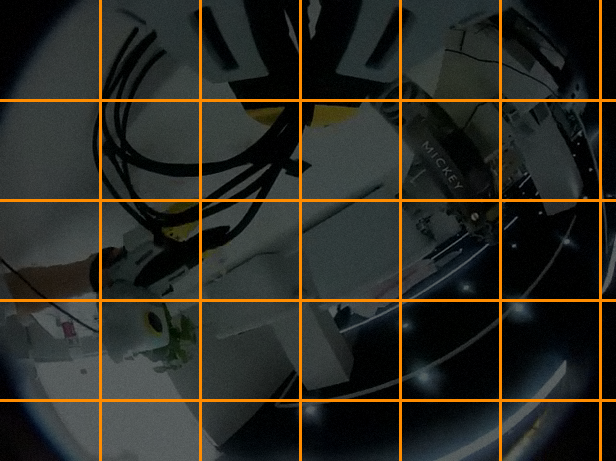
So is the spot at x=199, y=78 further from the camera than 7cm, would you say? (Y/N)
Y

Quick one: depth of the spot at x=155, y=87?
around 10.3cm

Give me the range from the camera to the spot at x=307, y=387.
around 259.5cm

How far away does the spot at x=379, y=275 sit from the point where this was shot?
around 57.8cm

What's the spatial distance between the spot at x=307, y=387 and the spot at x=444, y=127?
around 369.9cm

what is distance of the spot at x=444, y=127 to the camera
around 15.0cm

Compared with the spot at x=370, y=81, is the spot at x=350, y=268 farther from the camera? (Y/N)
Y

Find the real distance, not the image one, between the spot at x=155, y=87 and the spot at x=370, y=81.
around 16.3cm

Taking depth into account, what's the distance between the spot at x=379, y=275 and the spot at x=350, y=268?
around 9.6cm

